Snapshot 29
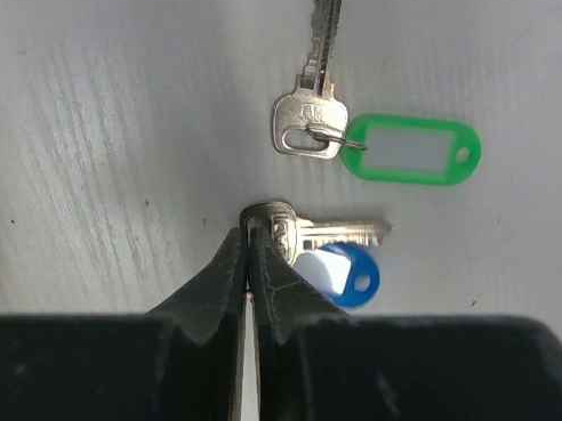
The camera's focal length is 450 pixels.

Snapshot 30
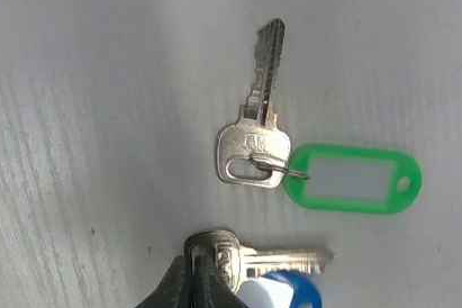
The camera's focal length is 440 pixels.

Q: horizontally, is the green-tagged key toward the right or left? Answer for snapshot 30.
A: right
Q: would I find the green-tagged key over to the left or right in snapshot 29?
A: right
